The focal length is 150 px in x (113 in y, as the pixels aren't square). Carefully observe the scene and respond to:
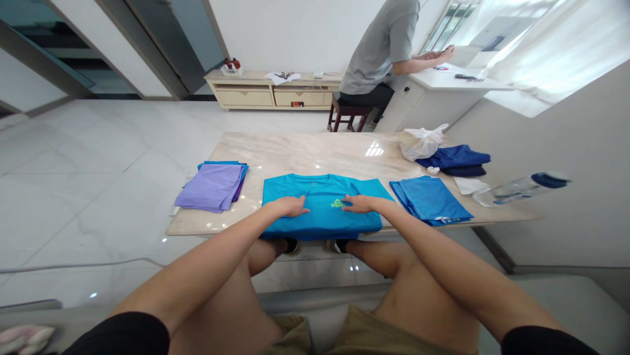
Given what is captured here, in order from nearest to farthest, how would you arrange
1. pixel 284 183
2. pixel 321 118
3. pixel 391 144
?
1. pixel 284 183
2. pixel 391 144
3. pixel 321 118

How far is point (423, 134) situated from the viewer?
0.681 metres

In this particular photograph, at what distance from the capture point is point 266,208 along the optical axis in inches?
13.86

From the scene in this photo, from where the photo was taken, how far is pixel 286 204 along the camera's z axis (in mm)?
382

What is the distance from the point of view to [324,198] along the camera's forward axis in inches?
23.00

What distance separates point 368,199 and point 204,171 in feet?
2.029

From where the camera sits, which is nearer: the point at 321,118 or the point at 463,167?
the point at 463,167

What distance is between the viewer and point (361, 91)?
1.068 meters

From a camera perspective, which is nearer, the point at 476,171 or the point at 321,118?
the point at 476,171

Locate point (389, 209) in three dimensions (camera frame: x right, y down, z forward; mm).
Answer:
(181, 99, 360)

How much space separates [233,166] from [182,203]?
9.32 inches

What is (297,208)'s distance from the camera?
0.413 meters

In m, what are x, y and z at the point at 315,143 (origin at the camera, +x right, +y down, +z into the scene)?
(0.017, -0.250, 0.825)

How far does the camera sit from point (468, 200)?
2.074 feet

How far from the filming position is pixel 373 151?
0.791 metres

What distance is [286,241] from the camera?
2.137 ft

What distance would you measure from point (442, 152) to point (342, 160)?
1.619 feet

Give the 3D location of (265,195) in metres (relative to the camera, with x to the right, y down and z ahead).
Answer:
(-0.175, 0.086, 0.576)

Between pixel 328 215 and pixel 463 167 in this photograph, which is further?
pixel 463 167

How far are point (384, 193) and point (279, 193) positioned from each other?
0.418 meters

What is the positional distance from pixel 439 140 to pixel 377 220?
1.821ft

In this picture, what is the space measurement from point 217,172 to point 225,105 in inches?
70.86

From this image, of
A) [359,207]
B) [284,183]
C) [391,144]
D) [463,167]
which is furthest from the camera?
[391,144]
